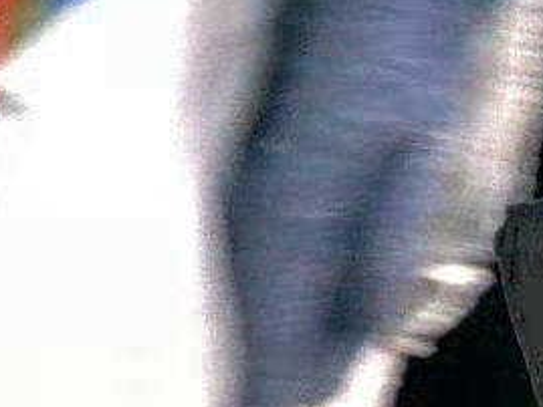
Query: Where along the depth axis is the point at <535, 77>, counting from the camera?
Result: 6.5 inches
Query: Check which of the point at <168, 287> and the point at <428, 234> is farther from the camera.
Result: the point at <428, 234>
Query: Which object lies further away from the lens, the point at <517, 323> or the point at <150, 168>?
Result: the point at <150, 168>
Query: Is the point at <136, 71> at a shallower depth than the point at <348, 285>?
Result: yes
Query: What's the straight distance from the point at <168, 287> over to the point at <150, 168>?
Result: 0.8 inches
